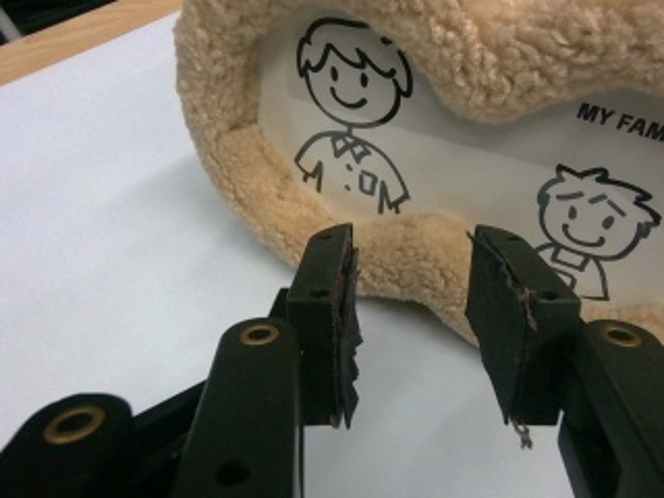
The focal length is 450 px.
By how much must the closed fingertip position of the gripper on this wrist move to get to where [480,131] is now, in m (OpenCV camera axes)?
(0.026, -0.038, 0.024)

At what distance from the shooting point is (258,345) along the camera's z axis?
71 mm

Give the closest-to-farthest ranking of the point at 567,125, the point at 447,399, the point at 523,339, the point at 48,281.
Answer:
the point at 523,339 < the point at 567,125 < the point at 447,399 < the point at 48,281

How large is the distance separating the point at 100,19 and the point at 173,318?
30.2cm

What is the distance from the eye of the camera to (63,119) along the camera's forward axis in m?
0.273

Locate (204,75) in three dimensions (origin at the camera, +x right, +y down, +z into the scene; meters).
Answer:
(-0.043, -0.059, 0.158)

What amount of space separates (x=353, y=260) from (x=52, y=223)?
0.610ft

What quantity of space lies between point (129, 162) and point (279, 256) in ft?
0.372

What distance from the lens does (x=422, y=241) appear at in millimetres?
154

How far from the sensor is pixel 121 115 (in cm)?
27.1

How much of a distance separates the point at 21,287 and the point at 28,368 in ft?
0.134

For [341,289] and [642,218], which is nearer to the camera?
[341,289]

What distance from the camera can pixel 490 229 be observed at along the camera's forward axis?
101 mm

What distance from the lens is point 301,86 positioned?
6.30 inches

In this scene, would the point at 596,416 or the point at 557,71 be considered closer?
the point at 596,416

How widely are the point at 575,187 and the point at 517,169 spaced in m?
0.018

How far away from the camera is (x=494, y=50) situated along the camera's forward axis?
0.334 feet

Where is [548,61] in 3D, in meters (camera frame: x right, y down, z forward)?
(0.049, -0.042, 0.097)

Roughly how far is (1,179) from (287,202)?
0.168 metres

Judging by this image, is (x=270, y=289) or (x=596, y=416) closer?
(x=596, y=416)

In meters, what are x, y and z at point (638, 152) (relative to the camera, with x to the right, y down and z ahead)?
(0.082, -0.026, 0.114)

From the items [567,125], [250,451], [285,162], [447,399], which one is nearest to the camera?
[250,451]

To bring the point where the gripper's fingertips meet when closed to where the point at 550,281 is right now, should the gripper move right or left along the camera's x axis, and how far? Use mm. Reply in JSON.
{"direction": "right", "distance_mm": 19}

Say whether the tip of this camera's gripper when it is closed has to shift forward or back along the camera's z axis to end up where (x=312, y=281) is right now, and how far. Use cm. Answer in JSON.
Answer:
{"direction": "back", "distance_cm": 2.7}

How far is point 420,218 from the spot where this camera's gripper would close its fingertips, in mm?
51

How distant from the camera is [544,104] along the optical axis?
0.106 m

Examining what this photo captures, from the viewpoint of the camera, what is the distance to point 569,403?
0.071 meters
